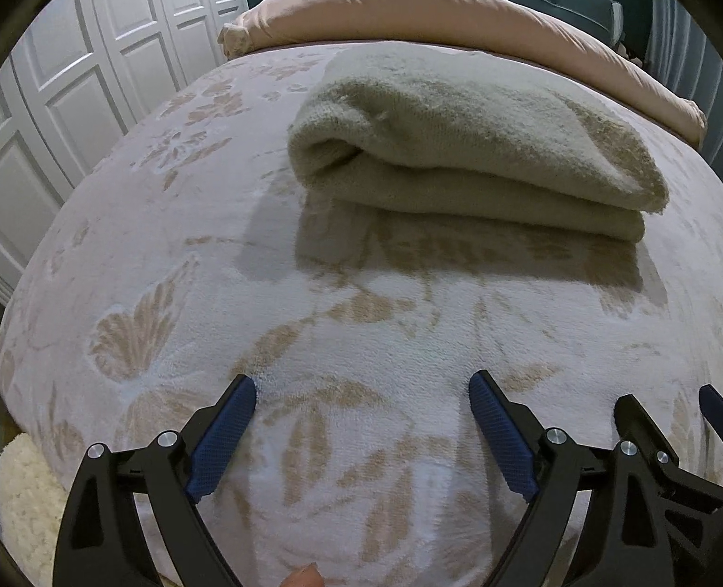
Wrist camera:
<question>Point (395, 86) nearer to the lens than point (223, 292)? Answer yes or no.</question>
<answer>yes</answer>
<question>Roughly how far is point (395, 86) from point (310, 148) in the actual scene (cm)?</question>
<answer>5.1</answer>
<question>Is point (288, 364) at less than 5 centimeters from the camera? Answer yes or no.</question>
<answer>no</answer>
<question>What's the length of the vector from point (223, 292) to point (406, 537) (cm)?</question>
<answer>13.5</answer>
